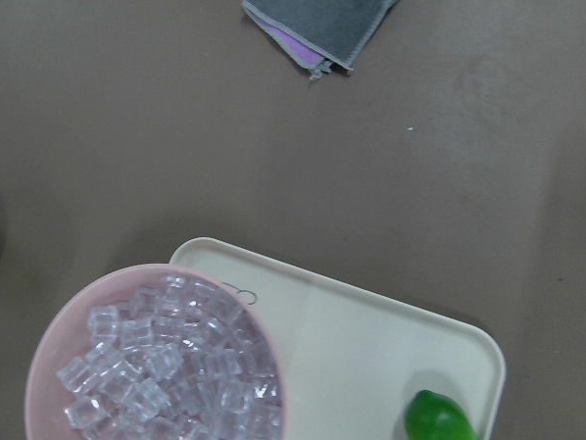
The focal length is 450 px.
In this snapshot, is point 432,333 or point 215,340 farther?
point 432,333

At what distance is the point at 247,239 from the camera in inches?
17.17

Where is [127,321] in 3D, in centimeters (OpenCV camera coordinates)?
(-13.5, 8.3, 37.0)

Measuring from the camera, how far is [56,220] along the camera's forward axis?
1.548 ft

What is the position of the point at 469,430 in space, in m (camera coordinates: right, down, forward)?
(0.133, 0.158, 0.342)

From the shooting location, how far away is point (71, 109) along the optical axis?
0.49 m

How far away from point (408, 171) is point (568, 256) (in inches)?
6.03

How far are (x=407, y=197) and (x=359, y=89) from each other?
11.7 cm

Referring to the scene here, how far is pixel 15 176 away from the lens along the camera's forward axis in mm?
488

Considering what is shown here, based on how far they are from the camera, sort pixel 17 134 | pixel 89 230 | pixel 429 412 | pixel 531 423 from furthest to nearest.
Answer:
pixel 17 134
pixel 89 230
pixel 531 423
pixel 429 412

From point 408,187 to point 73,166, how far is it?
34.6cm

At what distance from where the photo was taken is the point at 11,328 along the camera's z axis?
459 millimetres

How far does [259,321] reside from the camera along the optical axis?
0.32 metres

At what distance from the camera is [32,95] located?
50.3 centimetres

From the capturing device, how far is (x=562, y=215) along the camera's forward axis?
1.301 ft

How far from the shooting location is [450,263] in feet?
1.32

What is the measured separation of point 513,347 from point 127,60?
475mm

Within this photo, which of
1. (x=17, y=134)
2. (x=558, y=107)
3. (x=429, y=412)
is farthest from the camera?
(x=17, y=134)

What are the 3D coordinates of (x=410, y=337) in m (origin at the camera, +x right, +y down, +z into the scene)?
(0.102, 0.102, 0.396)

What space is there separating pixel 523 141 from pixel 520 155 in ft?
0.04

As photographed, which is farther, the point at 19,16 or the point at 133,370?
the point at 19,16

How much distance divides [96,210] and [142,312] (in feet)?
0.49

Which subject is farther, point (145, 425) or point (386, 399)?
point (386, 399)
